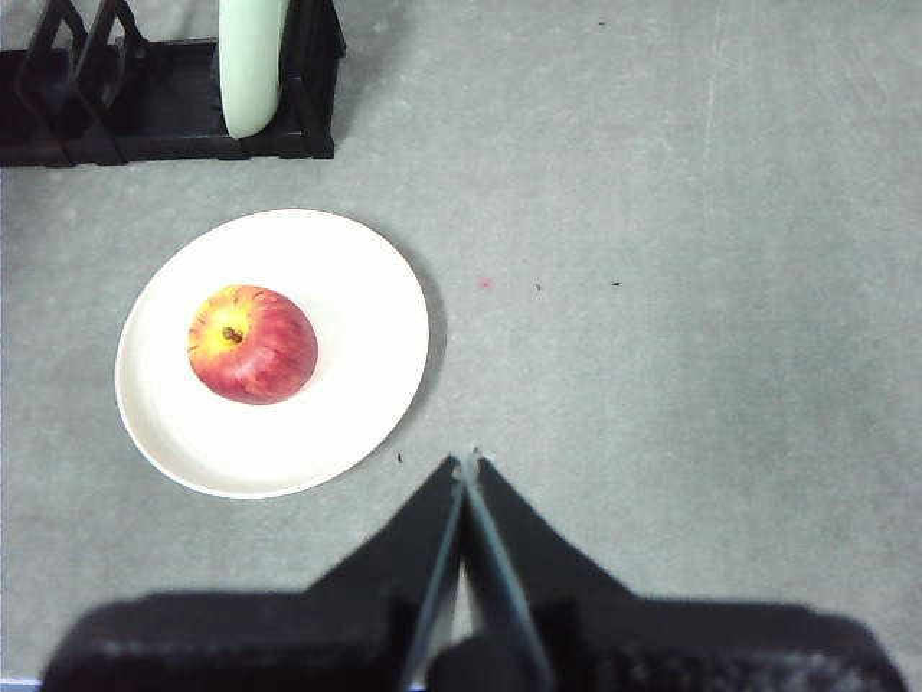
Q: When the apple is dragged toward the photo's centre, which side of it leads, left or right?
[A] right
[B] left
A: [A] right
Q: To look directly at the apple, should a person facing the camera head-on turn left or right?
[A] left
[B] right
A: [B] right
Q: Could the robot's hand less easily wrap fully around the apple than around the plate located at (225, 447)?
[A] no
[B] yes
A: [A] no
